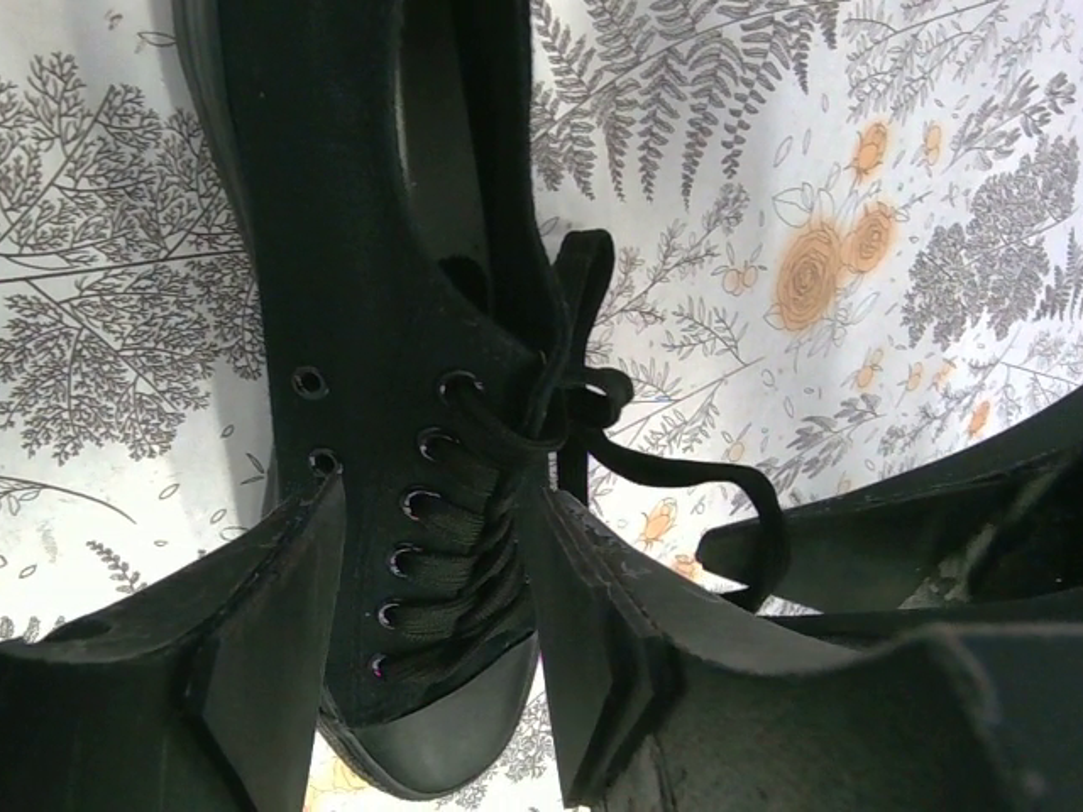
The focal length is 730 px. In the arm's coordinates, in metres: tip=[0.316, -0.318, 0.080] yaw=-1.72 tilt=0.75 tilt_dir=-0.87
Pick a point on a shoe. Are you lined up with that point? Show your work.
Shoe: pixel (437, 388)
Where the gripper would land if it went straight down: (400, 477)
Gap right in the picture ≈ 0.004 m
Gap up in the picture ≈ 0.022 m
Picture right, in the arm's axes = (cos(yaw), sin(yaw)) = (cos(-1.72), sin(-1.72)) = (-0.149, -0.989)
Picture up, in the arm's axes = (-sin(yaw), cos(yaw)) = (0.989, -0.149)
Move = gap right · picture right + gap up · picture up = 0.004 · (-0.149, -0.989) + 0.022 · (0.989, -0.149) = (0.021, -0.007) m
Target = tip + move = (0.316, -0.318) + (0.021, -0.007) = (0.337, -0.325) m
Length of the move = √(0.021² + (-0.007)²) = 0.022 m
Lined up (within 0.02 m)? 0.022 ≥ 0.02, so no
